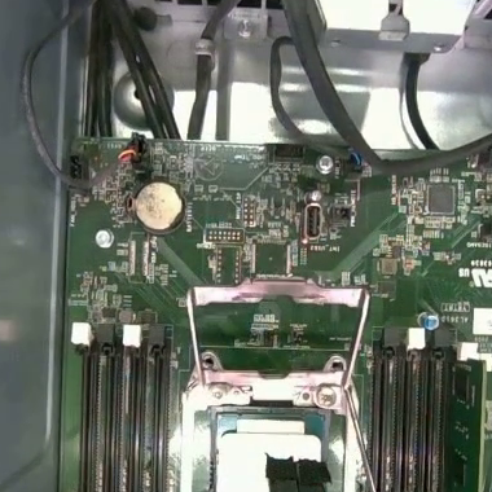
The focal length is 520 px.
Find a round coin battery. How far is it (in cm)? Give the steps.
Pixel: (159, 205)
Edges: (142, 185), (173, 228)
Apparent size = √((173 - 142)² + (228 - 185)²) = 53 px
True size ≈ 2.3 cm
Depth = focal length × true size / apparent size = 520 × 2.3 / 53 = 22.6 cm
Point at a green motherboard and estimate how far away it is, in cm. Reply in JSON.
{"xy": [242, 232], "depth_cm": 22.4}
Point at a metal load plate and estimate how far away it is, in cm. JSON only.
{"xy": [275, 337], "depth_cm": 22.4}
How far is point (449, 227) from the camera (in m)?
0.227
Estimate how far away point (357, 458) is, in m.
0.223
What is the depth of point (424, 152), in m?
0.227
